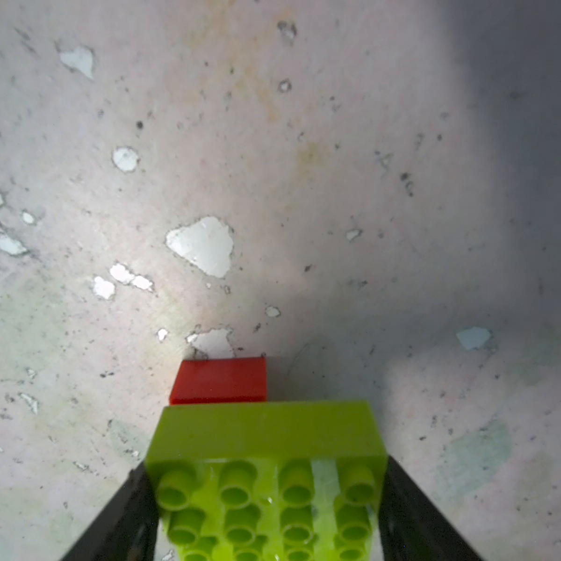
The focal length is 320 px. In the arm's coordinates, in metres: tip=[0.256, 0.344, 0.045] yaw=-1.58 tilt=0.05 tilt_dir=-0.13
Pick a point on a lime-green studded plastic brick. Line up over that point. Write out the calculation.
Lime-green studded plastic brick: pixel (268, 476)
Where the gripper would land: (260, 469)
Error right in the picture ≈ 0.002 m
Error up in the picture ≈ 0.010 m (measured in the arm's xy plane; from this camera angle, the point appears below the landing spot)
Picture right, in the arm's axes = (cos(yaw), sin(yaw)) = (cos(-1.58), sin(-1.58)) = (-0.009, -1.000)
Picture up, in the arm's axes = (-sin(yaw), cos(yaw)) = (1.000, -0.009)
Move = error right × picture right + error up × picture up = 0.002 × (-0.009, -1.000) + 0.010 × (1.000, -0.009) = (0.010, -0.002) m
Goal = tip + move = (0.256, 0.344) + (0.010, -0.002) = (0.266, 0.342) m
Distance to move = √(0.010² + (-0.002)²) = 0.010 m
Lined up before moving (within 0.02 m)? 0.010 < 0.02, so yes
